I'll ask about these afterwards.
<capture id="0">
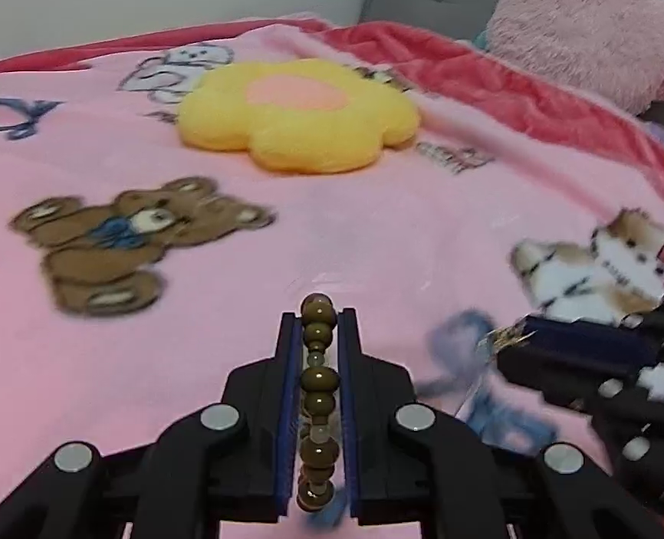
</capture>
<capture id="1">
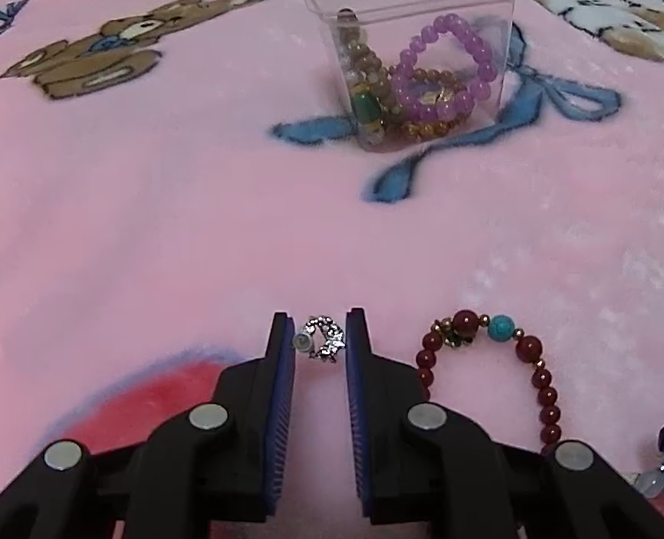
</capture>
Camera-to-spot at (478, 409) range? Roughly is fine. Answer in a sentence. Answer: The estimated depth of the spot at (478, 409) from the camera is 5 in.
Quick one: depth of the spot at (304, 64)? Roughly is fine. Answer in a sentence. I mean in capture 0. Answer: The camera is separated from the spot at (304, 64) by 27 in.
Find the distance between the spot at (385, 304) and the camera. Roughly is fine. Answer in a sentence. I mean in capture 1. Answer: The camera is separated from the spot at (385, 304) by 6 in.
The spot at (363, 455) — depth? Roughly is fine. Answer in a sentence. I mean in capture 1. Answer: The estimated depth of the spot at (363, 455) from the camera is 3 in.
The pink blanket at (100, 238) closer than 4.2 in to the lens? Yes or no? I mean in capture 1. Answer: no
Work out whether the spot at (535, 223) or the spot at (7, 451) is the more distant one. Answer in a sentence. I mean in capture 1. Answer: Seen from the camera, of the spot at (535, 223) and the spot at (7, 451) the further one is the spot at (535, 223).
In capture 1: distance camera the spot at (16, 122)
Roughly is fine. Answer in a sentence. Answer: The distance from the camera to the spot at (16, 122) is 10 in.
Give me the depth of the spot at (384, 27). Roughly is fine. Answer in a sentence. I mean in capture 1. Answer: Measured from the camera, the spot at (384, 27) is 7 in away.
